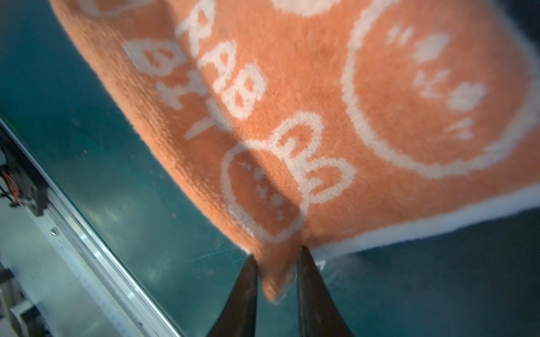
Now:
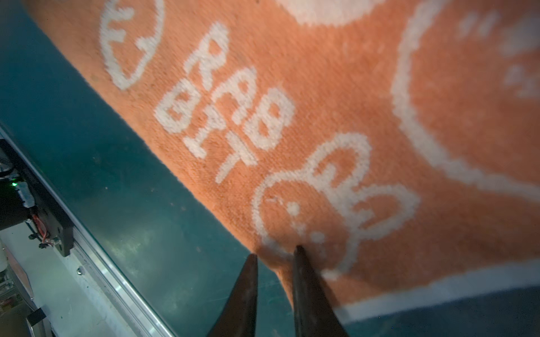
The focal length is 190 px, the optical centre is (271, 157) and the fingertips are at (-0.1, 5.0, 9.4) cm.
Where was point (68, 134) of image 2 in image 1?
[45, 93]
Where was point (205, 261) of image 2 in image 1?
[180, 226]
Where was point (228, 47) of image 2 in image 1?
[214, 19]
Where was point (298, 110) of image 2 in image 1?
[269, 87]
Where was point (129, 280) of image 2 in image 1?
[109, 246]
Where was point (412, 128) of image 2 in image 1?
[354, 113]
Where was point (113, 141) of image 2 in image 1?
[94, 105]
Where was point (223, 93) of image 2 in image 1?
[207, 62]
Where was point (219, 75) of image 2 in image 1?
[205, 44]
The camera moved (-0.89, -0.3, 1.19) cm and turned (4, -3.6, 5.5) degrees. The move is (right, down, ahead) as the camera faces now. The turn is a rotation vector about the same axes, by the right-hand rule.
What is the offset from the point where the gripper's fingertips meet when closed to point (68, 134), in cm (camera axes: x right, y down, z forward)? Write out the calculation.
Same point in image 1: (45, 93)
Lens distortion: small
Without the rotation = (45, 93) rotated by (-4, 3.6, -5.5) degrees = (71, 131)
Parallax in x = 71 - 68 = 3 px, too small to triangulate
Estimated depth ≈ 18.9 cm
Right of the camera ≈ -20.3 cm
Down from the camera ≈ -2.1 cm
Offset = (right, down, depth) - fingertips = (-20.3, -2.1, 18.9) - (-0.1, 5.0, 9.4) = (-20.2, -7.1, 9.5) cm
Between the fingers? no
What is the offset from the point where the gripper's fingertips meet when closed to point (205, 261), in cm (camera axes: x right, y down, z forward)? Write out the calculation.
Same point in image 1: (180, 226)
Lens distortion: small, but non-square pixels can throw off triangulation
Estimated depth ≈ 13.9 cm
Right of the camera ≈ -4.8 cm
Down from the camera ≈ 7.2 cm
Offset = (right, down, depth) - fingertips = (-4.8, 7.2, 13.9) - (-0.1, 5.0, 9.4) = (-4.7, 2.2, 4.5) cm
Between the fingers? no
